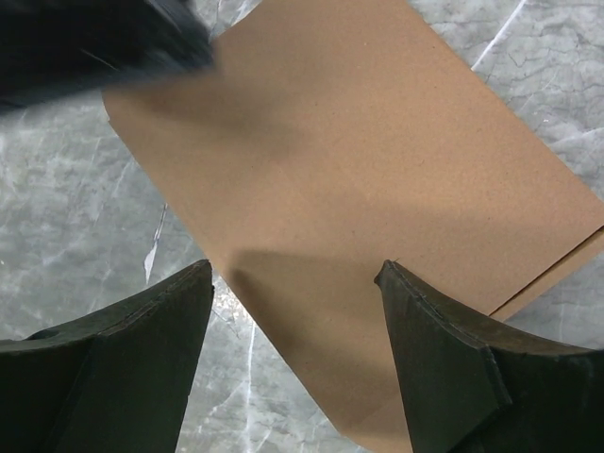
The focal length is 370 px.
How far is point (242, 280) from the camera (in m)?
0.155
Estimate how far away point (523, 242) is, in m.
0.144
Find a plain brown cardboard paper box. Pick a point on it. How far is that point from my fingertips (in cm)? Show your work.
Where the fingertips would meet: at (295, 270), depth ≈ 14.9 cm
Plain brown cardboard paper box: at (343, 146), depth ≈ 16.0 cm
Ahead = object depth − fingertip depth = 16.0 − 14.9 = 1.1 cm
Right of the fingertips ≈ 2.0 cm
Down from the fingertips ≈ -5.2 cm
Straight-line distance = √(ahead² + right² + down²) = √(1.1² + 2.0² + (-5.2)²) = 5.7 cm
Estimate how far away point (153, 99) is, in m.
0.172
